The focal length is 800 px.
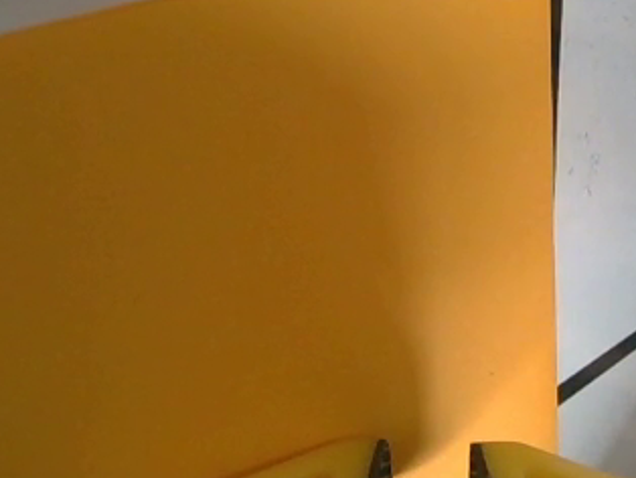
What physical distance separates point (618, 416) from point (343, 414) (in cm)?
7.7

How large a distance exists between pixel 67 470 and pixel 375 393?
0.034 meters

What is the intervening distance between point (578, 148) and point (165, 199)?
67mm

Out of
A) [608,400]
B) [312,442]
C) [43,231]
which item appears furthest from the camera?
[608,400]

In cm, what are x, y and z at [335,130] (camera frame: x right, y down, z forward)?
(0.2, -1.0, 7.6)

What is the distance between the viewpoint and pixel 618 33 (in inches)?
4.32

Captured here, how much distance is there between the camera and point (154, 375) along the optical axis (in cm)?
7.0

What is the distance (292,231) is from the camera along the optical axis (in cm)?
7.6

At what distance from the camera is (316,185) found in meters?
0.076

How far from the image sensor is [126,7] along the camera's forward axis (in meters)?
0.062

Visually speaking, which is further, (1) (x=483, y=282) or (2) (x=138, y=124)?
(1) (x=483, y=282)

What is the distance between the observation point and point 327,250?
7.9 centimetres

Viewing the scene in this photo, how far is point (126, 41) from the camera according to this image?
0.202 feet

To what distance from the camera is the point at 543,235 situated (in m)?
0.103

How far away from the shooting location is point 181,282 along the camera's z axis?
0.070 metres

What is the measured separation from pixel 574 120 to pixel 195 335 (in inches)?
2.51

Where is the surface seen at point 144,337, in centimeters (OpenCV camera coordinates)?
(-1.4, 0.8, 6.9)

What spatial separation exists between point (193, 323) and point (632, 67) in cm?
7.9

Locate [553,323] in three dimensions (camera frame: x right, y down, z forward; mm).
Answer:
(33, 12, 110)

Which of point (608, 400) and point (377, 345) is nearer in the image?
point (377, 345)

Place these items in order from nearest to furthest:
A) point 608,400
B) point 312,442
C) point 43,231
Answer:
point 43,231
point 312,442
point 608,400

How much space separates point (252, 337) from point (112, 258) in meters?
0.016

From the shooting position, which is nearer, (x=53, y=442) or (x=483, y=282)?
(x=53, y=442)
